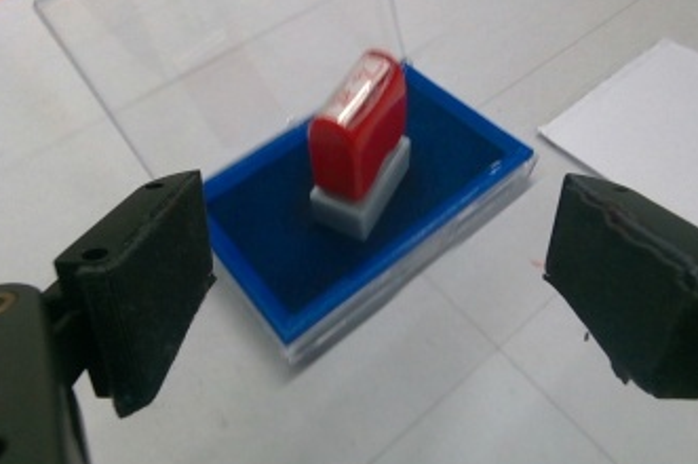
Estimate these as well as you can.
real length of the small red cylindrical stamp, in m? About 0.055 metres
Please compare the paper at x=684, y=127 and the small red cylindrical stamp and say which is nearer to the camera. The small red cylindrical stamp
Distance, the paper at x=684, y=127 to the small red cylindrical stamp at x=357, y=127, in m? About 0.169 metres
